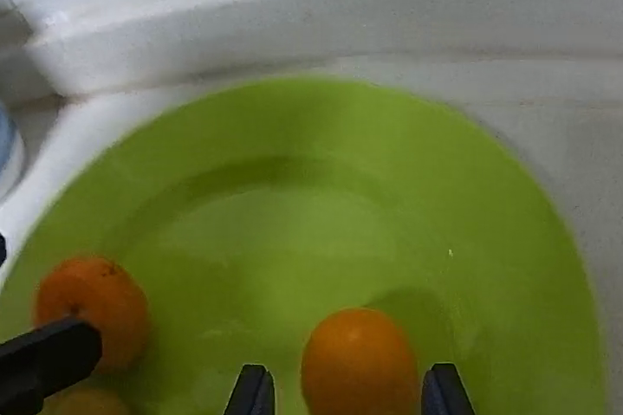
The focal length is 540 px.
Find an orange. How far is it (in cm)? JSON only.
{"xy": [361, 388], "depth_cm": 13.1}
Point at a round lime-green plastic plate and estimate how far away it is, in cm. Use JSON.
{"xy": [260, 208], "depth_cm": 19.8}
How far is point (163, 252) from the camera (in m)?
0.20
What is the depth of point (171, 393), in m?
0.17
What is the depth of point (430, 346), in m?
0.16
